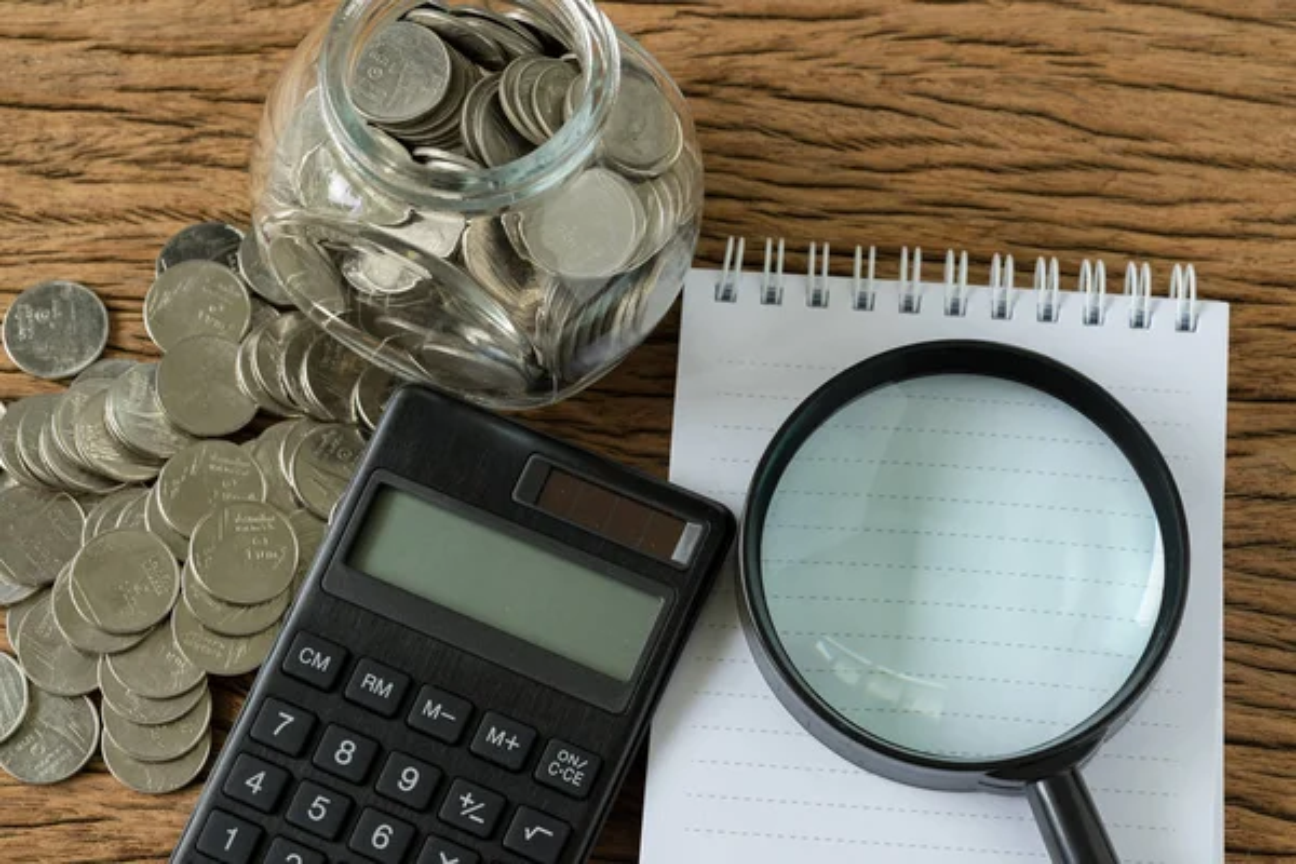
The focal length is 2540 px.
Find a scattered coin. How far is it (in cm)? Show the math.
Pixel: (219, 644)
Endpoints: (171, 629), (264, 657)
Apparent size = √((264 − 171)² + (657 − 629)²) = 97 px
Actual size ≈ 1.8 cm
Depth = focal length × actual size ÷ apparent size = 2540 × 1.8 ÷ 97 = 47.1 cm
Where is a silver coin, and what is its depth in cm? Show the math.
Pixel: (586, 227)
Endpoints: (525, 251), (640, 204)
Apparent size = √((640 − 525)² + (251 − 204)²) = 124 px
Actual size ≈ 2.1 cm
Depth = focal length × actual size ÷ apparent size = 2540 × 2.1 ÷ 124 = 43.0 cm
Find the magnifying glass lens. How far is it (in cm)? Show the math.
Pixel: (960, 564)
Endpoints: (770, 504), (1154, 625)
Apparent size = √((1154 − 770)² + (625 − 504)²) = 403 px
Actual size ≈ 7.4 cm
Depth = focal length × actual size ÷ apparent size = 2540 × 7.4 ÷ 403 = 46.6 cm
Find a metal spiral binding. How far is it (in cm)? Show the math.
Pixel: (957, 286)
Endpoints: (720, 273), (1195, 299)
Apparent size = √((1195 − 720)² + (299 − 273)²) = 476 px
Actual size ≈ 9.1 cm
Depth = focal length × actual size ÷ apparent size = 2540 × 9.1 ÷ 476 = 48.6 cm
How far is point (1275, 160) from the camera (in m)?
0.498
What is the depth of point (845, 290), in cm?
48.7
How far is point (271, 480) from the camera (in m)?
0.486
